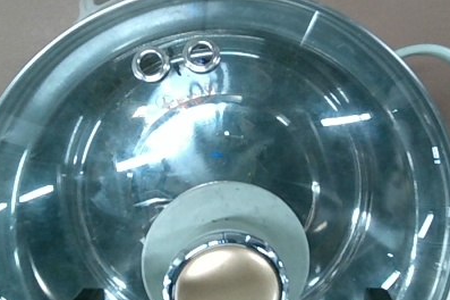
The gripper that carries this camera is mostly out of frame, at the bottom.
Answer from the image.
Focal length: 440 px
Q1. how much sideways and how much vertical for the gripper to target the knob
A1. Left: 0.3 cm and up: 0.3 cm.

